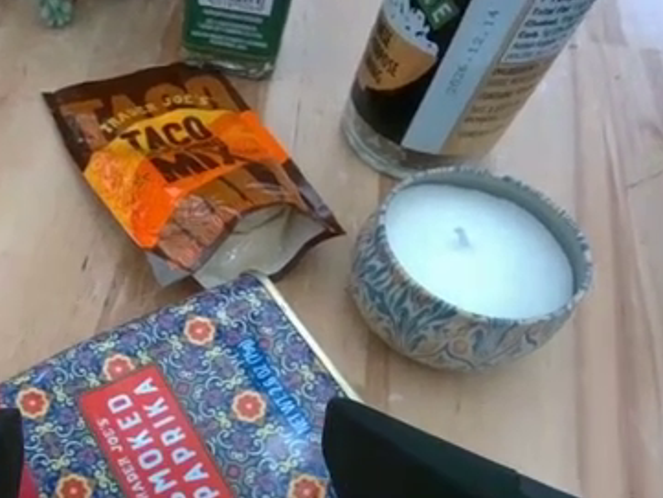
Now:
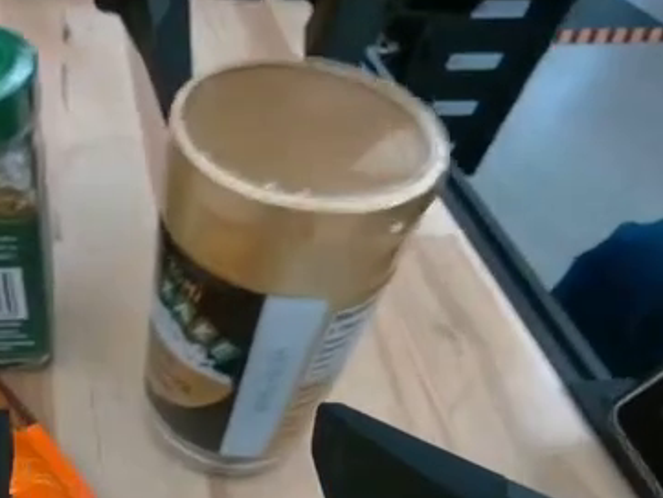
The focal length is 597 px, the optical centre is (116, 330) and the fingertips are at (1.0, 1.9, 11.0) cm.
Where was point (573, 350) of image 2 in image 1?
out of view
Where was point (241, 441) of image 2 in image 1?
[424, 133]
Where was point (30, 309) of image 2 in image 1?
[273, 6]
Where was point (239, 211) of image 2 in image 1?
out of view
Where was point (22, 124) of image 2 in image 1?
out of view
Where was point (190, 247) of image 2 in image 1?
out of view
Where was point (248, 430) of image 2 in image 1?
[434, 119]
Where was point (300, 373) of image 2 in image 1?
[500, 49]
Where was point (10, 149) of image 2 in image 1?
out of view
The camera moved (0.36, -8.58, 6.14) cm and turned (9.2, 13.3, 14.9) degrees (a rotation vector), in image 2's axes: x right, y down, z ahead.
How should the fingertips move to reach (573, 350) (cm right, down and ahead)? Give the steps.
Match in image 1: out of view, so can't triangulate
Depth by eye ~ 23.0 cm
Right of the camera ~ 17.9 cm
Down from the camera ~ 0.8 cm
Offset = (right, down, depth) - fingertips = (17.9, 0.8, 23.0) - (1.0, 1.9, 11.0) = (16.9, -1.1, 12.0) cm
Between the fingers? no
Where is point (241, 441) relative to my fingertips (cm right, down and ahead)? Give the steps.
Match in image 1: (424, 133)
Lens distortion: small
Without the rotation = (424, 133) rotated by (-9.2, -13.3, -14.9) degrees = (216, 198)
Disparity in y = 198 - 441 = -243 px
Pixels from centre = 198 - 330 = -132 px
Depth = (focal length * move down - pixels from centre * move ahead) / disparity = (597 * (-8.58) - (-132) * 6.14) / (-243) = (-5122.26 - (-810.48)) / (-243) = -4311.78 / (-243) = 17.7 cm
Right of the camera = (x - centre x) * depth / focal length = (241 - 116) * 17.7 / 597 = 3.7 cm
Down from the camera = (y - centre y) * depth / focal length = (441 - 330) * 17.7 / 597 = 3.3 cm
Offset = (right, down, depth) - fingertips = (3.7, 3.3, 17.7) - (1.0, 1.9, 11.0) = (2.7, 1.4, 6.7) cm
Between the fingers? no
